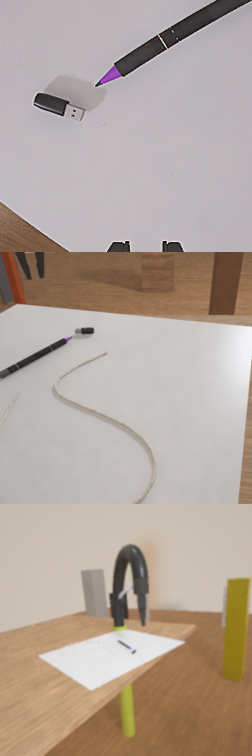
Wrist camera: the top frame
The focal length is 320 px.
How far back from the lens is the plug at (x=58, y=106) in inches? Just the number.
8.0

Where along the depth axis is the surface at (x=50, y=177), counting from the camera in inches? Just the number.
9.1

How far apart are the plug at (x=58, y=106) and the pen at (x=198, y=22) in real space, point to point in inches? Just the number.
4.0

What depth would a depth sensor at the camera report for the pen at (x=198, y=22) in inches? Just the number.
7.0

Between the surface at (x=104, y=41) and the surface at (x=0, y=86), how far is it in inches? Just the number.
3.2

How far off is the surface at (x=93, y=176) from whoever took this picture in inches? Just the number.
8.9

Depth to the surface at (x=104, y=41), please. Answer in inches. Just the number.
7.9

